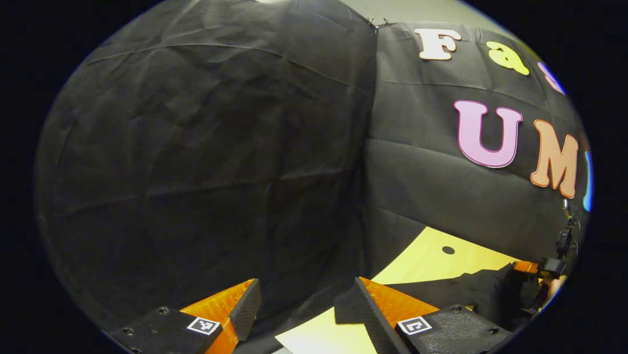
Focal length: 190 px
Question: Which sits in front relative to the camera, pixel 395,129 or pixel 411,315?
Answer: Pixel 411,315 is closer to the camera.

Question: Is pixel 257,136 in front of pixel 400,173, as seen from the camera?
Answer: yes

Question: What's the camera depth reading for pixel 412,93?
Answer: About 78 cm.

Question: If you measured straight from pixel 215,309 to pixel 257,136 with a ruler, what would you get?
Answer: Straight line: 41 cm.

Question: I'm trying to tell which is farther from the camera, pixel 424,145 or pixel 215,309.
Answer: I'd go with pixel 424,145.

